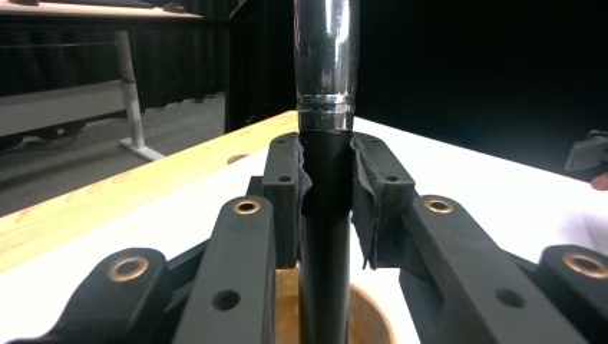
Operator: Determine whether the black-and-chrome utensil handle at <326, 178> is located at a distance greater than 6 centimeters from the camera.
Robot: yep
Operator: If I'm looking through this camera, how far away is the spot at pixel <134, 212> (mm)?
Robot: 279 millimeters
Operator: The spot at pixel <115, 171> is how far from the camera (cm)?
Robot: 151 centimeters
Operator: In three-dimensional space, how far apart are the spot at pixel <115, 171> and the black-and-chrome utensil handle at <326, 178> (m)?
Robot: 1.69 meters
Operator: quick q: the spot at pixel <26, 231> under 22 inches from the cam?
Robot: yep
